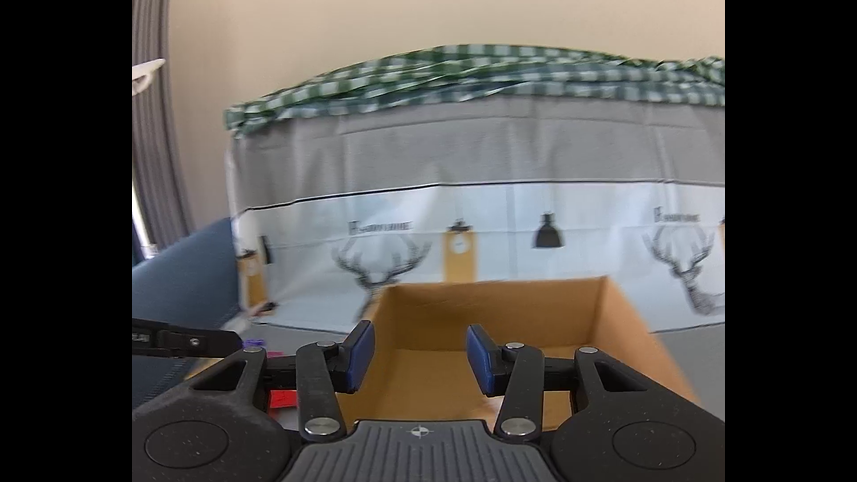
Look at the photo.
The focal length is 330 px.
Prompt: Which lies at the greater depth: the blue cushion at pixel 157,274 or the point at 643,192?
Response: point at 643,192

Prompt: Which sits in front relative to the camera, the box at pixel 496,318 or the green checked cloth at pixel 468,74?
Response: box

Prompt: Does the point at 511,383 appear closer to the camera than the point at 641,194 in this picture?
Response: Yes

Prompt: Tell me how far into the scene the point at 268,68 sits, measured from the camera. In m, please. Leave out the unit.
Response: 0.769

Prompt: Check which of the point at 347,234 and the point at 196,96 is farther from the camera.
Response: point at 196,96

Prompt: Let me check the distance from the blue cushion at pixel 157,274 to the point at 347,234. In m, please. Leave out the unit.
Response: 0.379

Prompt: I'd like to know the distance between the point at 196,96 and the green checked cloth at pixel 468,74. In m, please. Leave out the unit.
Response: 0.868

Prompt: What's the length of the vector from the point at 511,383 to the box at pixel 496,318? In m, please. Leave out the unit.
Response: 0.341

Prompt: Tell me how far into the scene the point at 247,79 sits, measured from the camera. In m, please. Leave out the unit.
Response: 0.783

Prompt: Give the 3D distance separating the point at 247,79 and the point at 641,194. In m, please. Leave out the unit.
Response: 1.049

